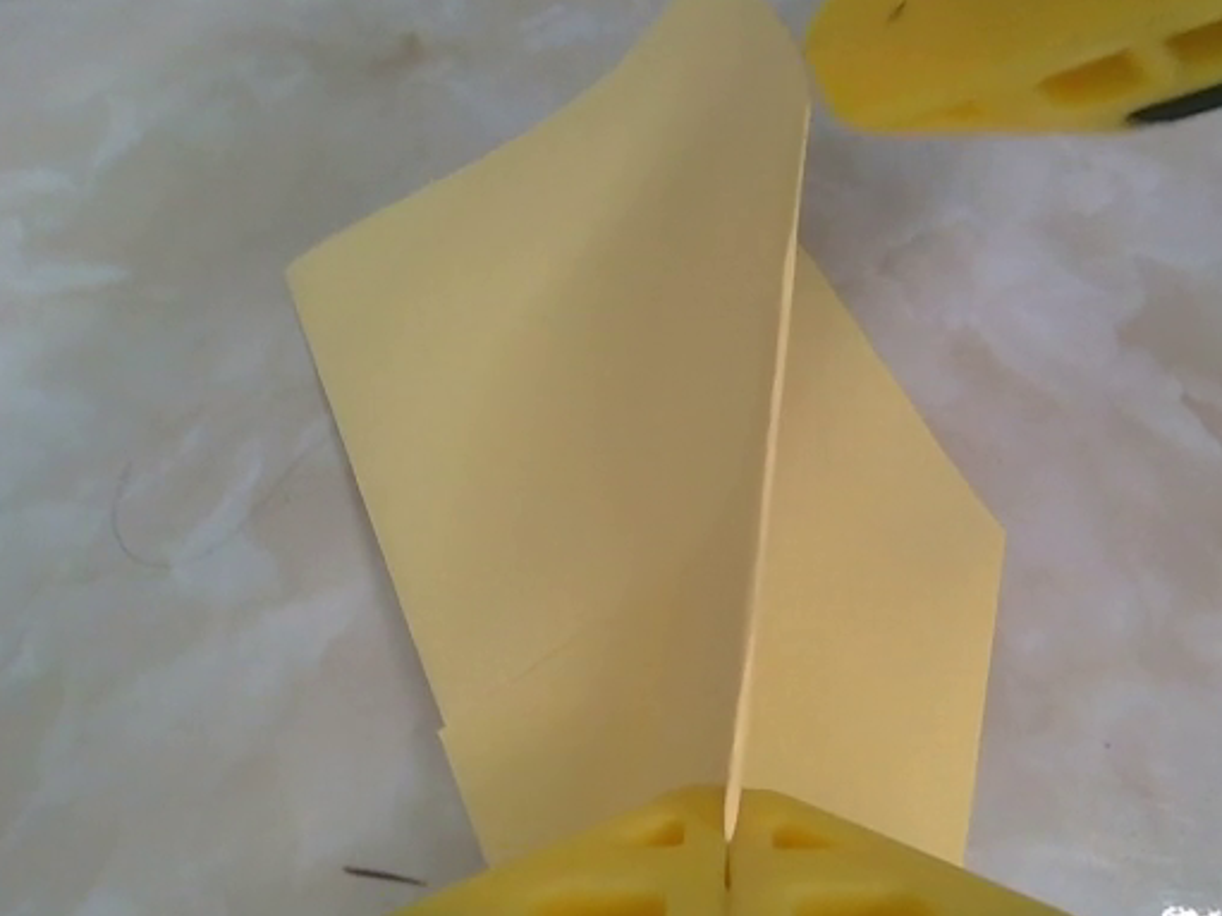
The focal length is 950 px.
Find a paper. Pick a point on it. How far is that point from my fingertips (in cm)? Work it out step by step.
Where the fingertips would meet: pixel (731, 837), depth ≈ 9.4 cm
Paper: pixel (551, 336), depth ≈ 16.8 cm
Ahead = object depth - fingertip depth = 16.8 - 9.4 = 7.4 cm
Right of the fingertips ≈ -3.2 cm
Down from the fingertips ≈ -6.2 cm
Distance = √(ahead² + right² + down²) = √(7.4² + (-3.2)² + (-6.2)²) = 10.2 cm
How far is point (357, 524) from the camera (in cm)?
14.4
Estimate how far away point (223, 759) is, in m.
0.124
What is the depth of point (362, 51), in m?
0.203
